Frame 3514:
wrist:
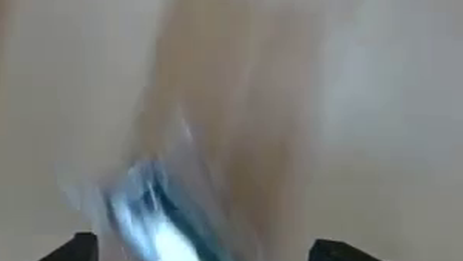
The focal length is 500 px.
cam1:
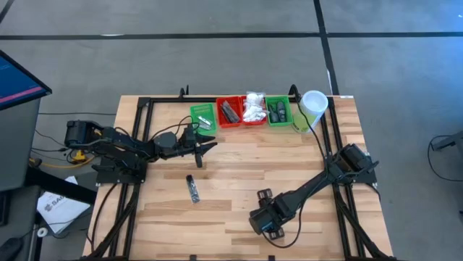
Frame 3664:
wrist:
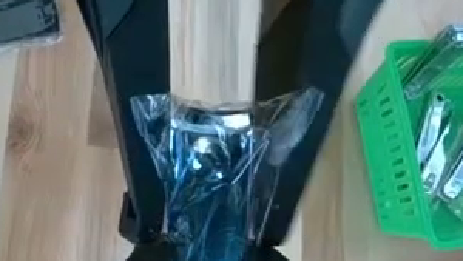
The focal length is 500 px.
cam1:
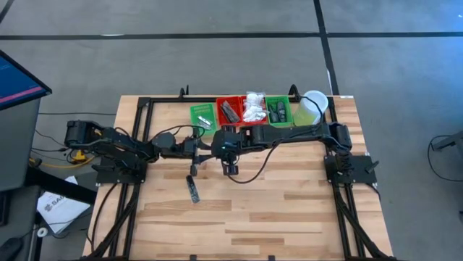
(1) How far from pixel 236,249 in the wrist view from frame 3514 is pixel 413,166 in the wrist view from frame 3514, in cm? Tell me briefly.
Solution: Approximately 4.7cm.
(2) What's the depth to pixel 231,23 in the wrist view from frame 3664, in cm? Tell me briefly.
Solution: Around 32.9cm.
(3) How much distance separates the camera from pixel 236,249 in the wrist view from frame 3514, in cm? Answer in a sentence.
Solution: The camera is 12.4cm from pixel 236,249 in the wrist view from frame 3514.
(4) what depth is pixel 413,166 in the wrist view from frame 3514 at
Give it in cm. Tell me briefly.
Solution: Around 12.9cm.
